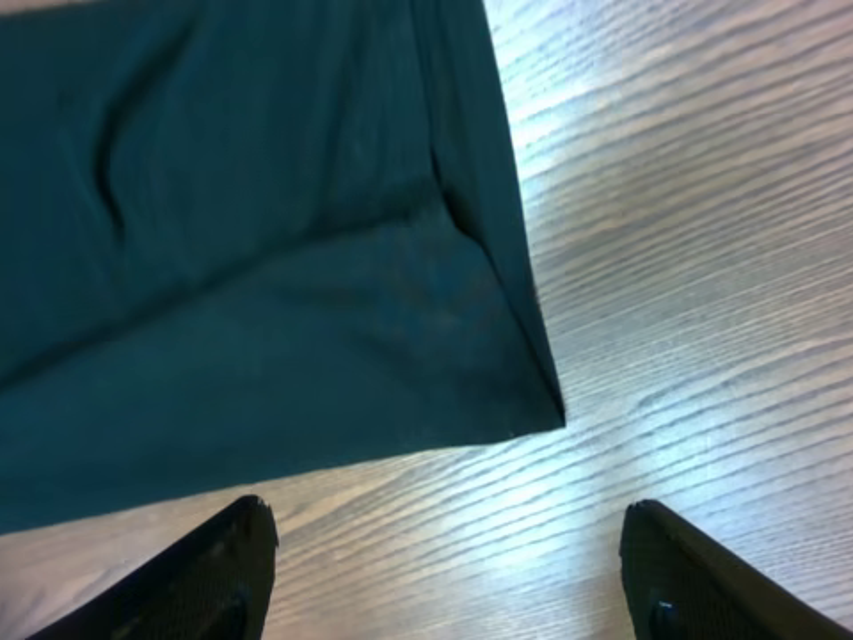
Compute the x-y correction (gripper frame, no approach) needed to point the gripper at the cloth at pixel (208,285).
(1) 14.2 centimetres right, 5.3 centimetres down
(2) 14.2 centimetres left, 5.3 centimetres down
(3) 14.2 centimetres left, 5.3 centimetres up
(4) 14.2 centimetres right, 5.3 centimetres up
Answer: 2
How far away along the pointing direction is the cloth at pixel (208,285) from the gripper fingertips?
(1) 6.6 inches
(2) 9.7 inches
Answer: 2
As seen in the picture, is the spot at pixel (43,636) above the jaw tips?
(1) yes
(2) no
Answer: 2
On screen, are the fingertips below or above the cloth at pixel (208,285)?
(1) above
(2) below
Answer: 2
